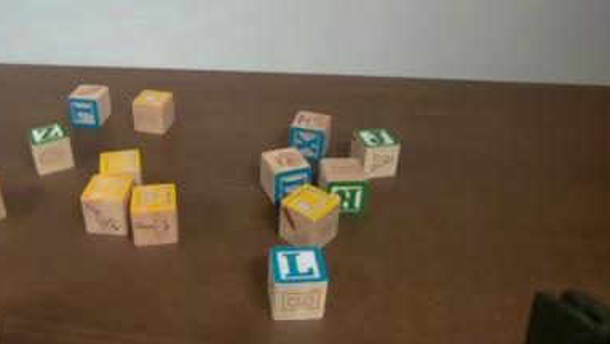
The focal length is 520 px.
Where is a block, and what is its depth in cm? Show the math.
Pixel: (297, 276)
Endpoints: (297, 247), (297, 319)
Apparent size = 319 - 247 = 72 px
Real size ≈ 4.2 cm
Depth = focal length × real size / apparent size = 520 × 4.2 / 72 = 30.3 cm
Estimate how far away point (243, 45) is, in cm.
61.5
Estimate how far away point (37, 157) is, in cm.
43.4
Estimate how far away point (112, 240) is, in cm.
36.8
